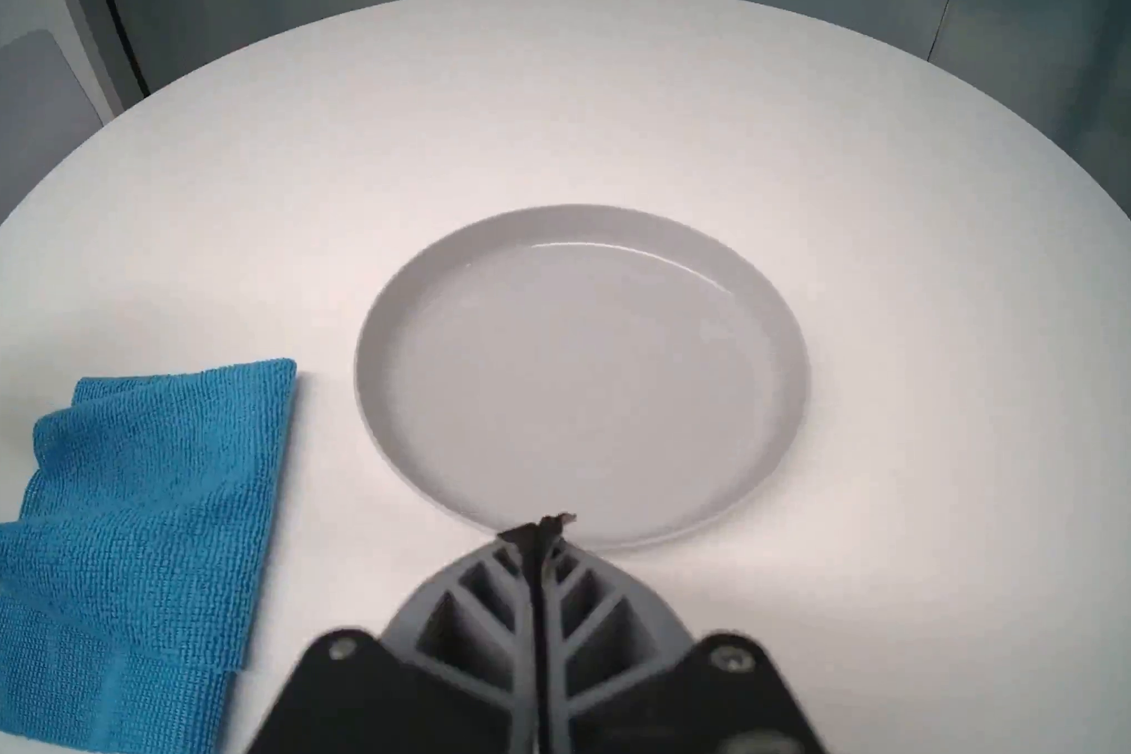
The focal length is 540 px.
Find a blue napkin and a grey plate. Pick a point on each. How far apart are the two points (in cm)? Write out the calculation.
Blue napkin: at (124, 572), depth ~ 15.4 cm
Grey plate: at (593, 362), depth ~ 24.0 cm
Gap across the image ~ 17.2 cm
Depth gap = 24.0 - 15.4 = 8.6 cm
Total distance = sqrt(gap across the image**2 + depth gap**2) = sqrt(17.2**2 + 8.6**2) = 19.2 cm
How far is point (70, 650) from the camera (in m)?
0.159
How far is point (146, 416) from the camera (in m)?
0.206
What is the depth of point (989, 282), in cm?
27.1
